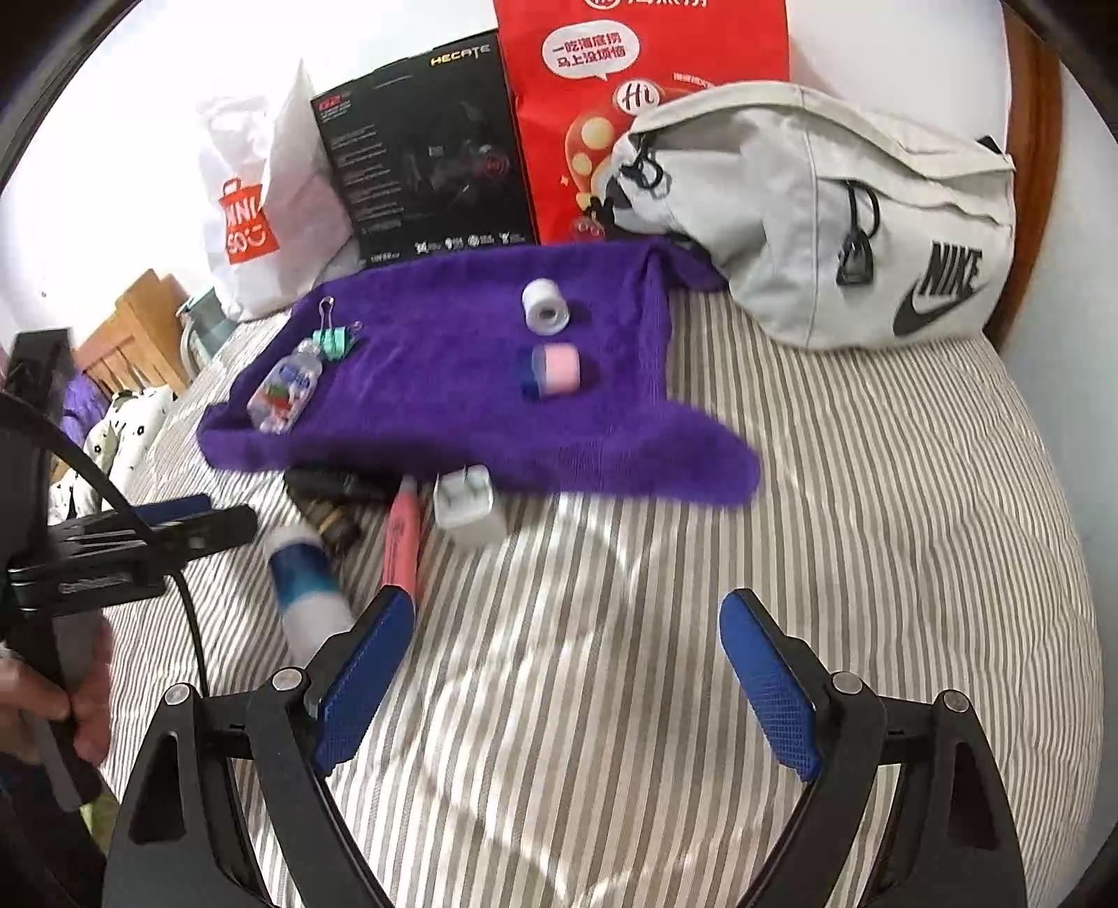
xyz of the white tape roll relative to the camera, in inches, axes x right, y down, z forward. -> -0.6, -4.4, 10.7
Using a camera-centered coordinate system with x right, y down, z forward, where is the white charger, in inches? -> -1.7, 0.5, 7.3
